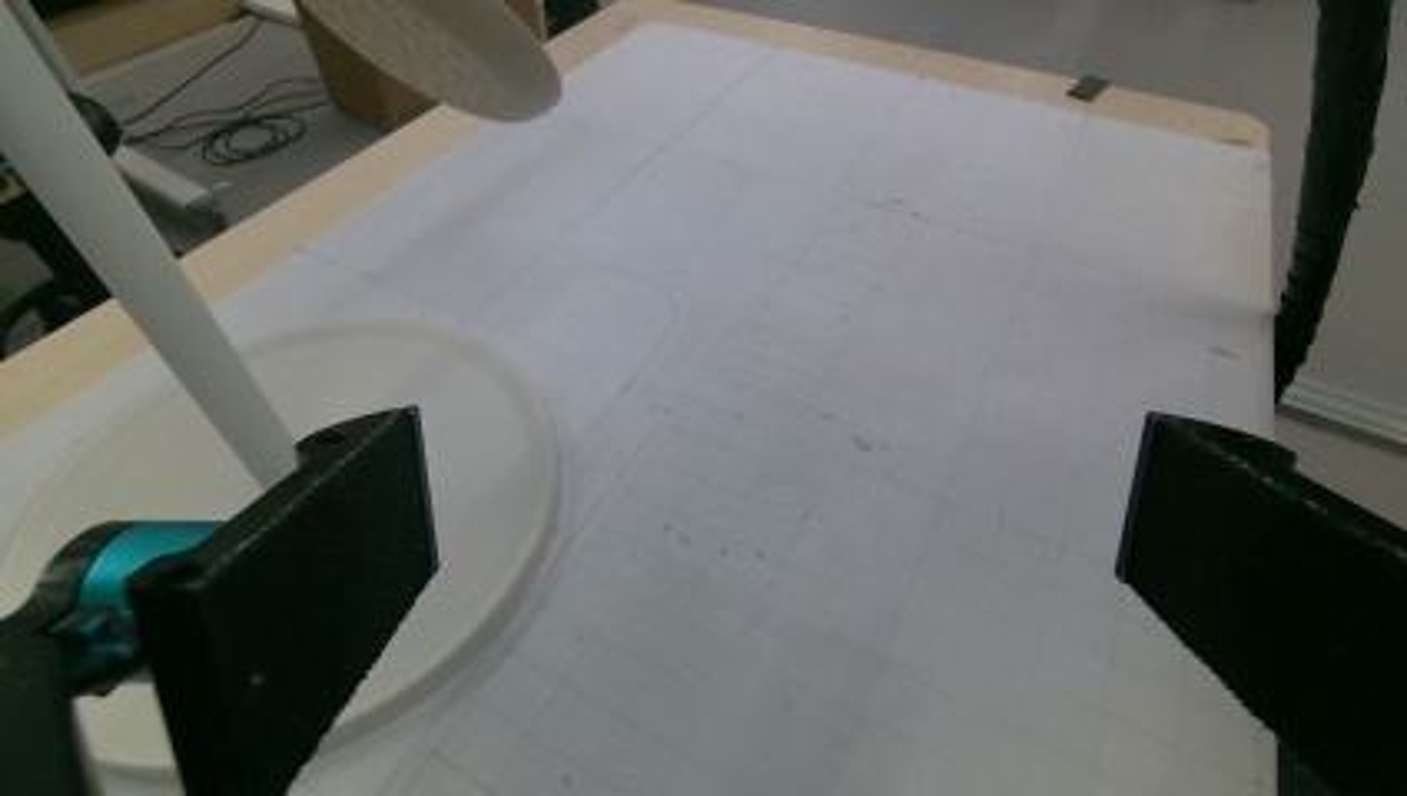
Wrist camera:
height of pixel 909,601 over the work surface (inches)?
~0.0 in
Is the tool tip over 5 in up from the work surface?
Yep
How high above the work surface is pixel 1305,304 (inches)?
~0.8 in
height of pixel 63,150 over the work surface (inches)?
~6.3 in
